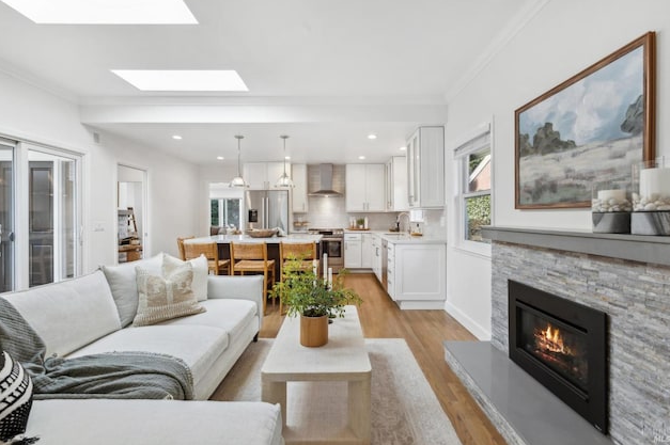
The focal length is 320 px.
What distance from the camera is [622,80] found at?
1527 millimetres

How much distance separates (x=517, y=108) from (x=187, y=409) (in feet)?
9.17

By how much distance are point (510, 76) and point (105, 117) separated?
4.47 metres

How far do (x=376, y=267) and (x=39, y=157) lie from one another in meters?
5.05

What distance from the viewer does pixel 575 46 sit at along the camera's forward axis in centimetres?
187

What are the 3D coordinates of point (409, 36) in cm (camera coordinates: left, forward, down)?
(-60, 257, -150)

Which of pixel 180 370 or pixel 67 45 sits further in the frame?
pixel 67 45

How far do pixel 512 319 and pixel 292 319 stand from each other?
5.17ft

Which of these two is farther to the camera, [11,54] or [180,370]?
[11,54]

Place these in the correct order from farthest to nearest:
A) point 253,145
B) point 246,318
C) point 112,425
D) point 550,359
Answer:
point 253,145, point 246,318, point 550,359, point 112,425

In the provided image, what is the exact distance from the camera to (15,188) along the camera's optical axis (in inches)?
128

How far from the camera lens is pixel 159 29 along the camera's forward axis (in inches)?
97.5

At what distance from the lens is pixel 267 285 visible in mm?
4541

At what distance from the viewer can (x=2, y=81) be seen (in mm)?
3052

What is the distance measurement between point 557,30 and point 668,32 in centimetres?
78

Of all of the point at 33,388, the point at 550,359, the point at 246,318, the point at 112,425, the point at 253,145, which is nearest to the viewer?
the point at 112,425

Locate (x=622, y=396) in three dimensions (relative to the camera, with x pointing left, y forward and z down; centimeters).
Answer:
(-127, 141, 77)

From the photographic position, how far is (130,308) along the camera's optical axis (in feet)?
7.55

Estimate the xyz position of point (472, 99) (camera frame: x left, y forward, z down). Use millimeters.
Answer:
(-1392, 3221, -1241)

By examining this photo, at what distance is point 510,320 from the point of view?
2.31 metres

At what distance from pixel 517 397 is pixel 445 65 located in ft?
9.24

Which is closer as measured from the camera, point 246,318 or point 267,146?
point 246,318

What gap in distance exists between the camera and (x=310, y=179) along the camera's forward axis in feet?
24.0
